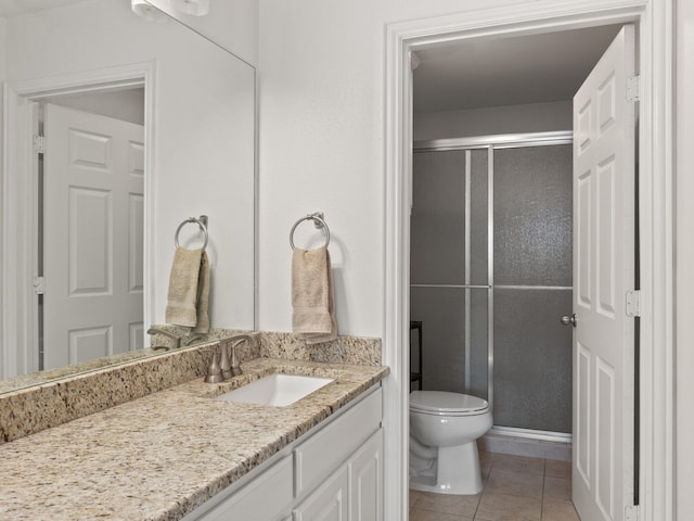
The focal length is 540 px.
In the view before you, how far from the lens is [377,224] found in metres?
1.98

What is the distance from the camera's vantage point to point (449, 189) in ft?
11.8

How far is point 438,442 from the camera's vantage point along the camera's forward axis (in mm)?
2803

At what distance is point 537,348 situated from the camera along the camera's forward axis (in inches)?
135

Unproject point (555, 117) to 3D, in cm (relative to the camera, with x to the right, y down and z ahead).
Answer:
(157, -107, 402)

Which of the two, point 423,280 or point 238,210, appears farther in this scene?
point 423,280

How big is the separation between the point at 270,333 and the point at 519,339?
77.5 inches

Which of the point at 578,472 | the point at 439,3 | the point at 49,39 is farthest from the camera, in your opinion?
the point at 578,472

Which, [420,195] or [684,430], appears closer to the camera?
[684,430]

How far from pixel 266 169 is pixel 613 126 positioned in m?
1.33

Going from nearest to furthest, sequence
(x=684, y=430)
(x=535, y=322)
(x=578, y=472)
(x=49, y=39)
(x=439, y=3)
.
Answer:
(x=49, y=39) < (x=684, y=430) < (x=439, y=3) < (x=578, y=472) < (x=535, y=322)

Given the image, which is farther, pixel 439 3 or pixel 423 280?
pixel 423 280

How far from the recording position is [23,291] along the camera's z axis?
4.08ft

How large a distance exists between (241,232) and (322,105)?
0.58 meters

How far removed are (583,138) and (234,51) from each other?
1573 mm

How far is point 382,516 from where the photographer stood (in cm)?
194

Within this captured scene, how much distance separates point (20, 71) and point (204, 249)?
820 mm

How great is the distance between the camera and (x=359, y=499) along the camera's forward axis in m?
1.68

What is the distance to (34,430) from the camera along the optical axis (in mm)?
1199

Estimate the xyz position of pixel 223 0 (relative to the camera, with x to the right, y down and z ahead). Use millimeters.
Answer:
(-452, -953, 1964)

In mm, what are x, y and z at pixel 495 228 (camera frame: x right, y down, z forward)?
(967, -209, 3498)

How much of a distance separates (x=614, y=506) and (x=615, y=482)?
9 cm

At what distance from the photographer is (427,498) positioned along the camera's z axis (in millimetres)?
2754
